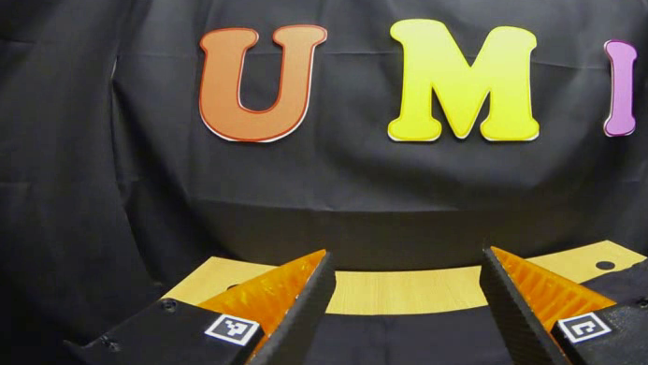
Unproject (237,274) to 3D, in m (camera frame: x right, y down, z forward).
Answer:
(-0.211, 0.244, 0.655)

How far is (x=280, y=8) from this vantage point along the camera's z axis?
2.066ft

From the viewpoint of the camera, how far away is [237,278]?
0.636 meters

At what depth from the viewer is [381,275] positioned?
68.8cm

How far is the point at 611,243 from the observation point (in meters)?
0.569

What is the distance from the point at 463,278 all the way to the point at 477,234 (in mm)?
127

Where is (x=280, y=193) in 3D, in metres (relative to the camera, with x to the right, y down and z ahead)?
(-0.096, 0.028, 0.646)

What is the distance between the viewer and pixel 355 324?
48.9 centimetres

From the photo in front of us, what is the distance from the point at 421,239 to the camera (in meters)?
0.649

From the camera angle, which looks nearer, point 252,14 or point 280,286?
point 280,286

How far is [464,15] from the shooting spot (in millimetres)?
551

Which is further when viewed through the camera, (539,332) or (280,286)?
(280,286)

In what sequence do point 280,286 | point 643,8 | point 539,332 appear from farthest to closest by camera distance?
point 643,8 > point 280,286 > point 539,332

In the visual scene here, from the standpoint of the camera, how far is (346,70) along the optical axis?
1.956 feet

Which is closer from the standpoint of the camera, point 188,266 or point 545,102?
point 545,102

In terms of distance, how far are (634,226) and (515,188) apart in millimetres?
601

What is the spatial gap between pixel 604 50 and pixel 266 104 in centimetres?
89.7

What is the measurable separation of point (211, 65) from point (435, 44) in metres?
0.532

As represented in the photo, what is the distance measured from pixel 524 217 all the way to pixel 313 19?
0.759 m

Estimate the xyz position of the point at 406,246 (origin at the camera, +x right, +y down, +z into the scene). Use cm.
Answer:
(18.0, 17.1, 65.8)

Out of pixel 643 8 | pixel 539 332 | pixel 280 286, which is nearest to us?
pixel 539 332

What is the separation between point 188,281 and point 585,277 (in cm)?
89.0

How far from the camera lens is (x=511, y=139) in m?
0.570
